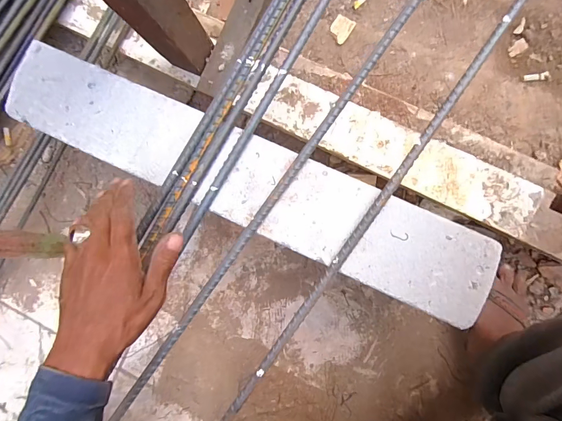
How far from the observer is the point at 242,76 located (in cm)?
37.4

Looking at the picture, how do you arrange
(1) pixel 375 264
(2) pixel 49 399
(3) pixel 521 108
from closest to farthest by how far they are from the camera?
1. (2) pixel 49 399
2. (1) pixel 375 264
3. (3) pixel 521 108

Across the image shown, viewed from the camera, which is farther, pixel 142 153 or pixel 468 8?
pixel 468 8

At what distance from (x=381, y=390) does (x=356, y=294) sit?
0.156 meters

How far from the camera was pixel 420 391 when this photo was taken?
0.563 metres

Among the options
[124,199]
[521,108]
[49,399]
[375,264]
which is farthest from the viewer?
[521,108]

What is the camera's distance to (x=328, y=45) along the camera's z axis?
23.06 inches

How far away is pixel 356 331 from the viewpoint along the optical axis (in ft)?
1.878

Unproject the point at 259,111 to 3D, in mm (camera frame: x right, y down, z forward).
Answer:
(-24, -109, 380)

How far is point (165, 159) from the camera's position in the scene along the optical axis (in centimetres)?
39.9

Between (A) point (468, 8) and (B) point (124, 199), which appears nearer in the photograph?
(B) point (124, 199)

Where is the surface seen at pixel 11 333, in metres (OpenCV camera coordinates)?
(-0.505, 0.229, 0.668)

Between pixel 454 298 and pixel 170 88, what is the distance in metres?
0.524

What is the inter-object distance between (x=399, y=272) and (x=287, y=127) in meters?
0.274

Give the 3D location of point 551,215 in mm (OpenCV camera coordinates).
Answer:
(378, 6, 488)

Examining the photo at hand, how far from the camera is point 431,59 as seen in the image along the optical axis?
1.890ft

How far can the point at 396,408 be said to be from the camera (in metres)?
0.566

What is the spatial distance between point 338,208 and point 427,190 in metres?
0.198

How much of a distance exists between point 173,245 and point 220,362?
346 millimetres

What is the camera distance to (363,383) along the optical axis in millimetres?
573

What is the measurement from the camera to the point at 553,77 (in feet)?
1.820

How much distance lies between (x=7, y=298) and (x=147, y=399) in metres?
0.318
